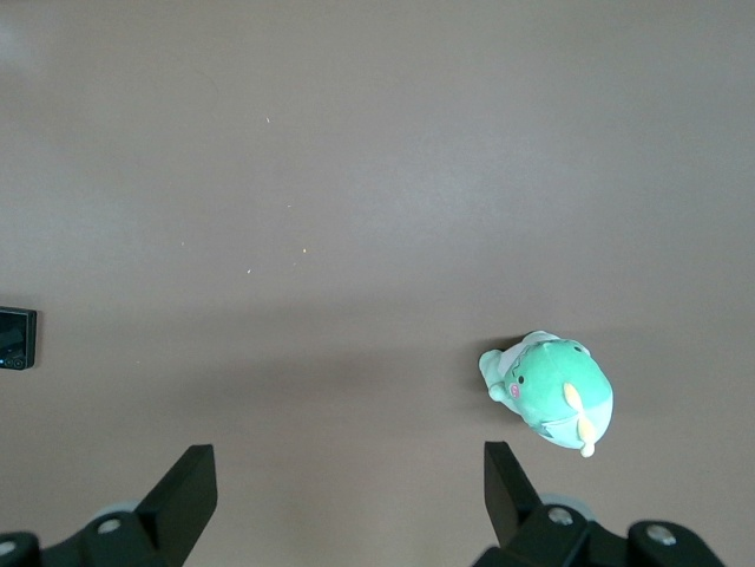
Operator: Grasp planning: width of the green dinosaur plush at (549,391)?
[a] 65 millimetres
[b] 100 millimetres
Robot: b
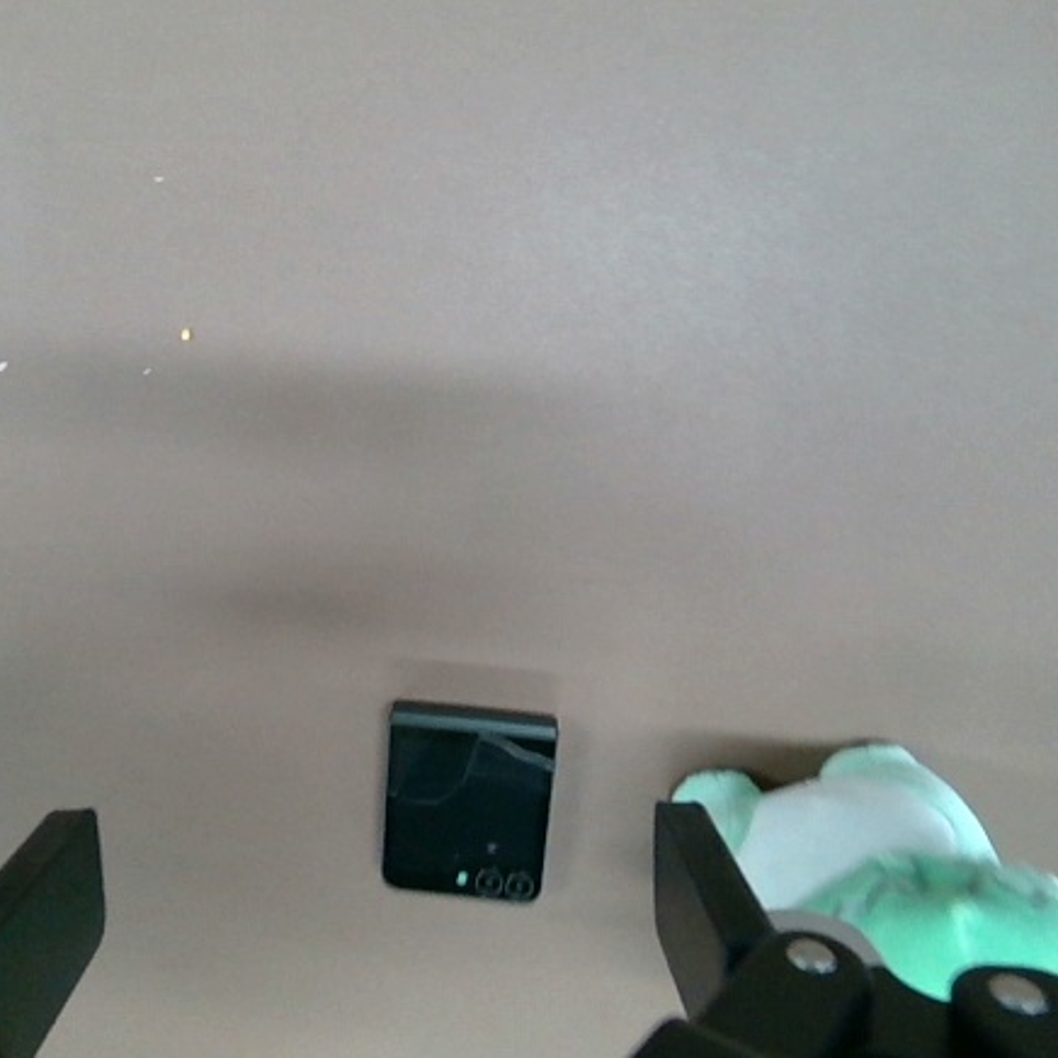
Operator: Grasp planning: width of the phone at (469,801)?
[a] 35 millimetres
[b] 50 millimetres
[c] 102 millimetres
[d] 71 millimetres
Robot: d
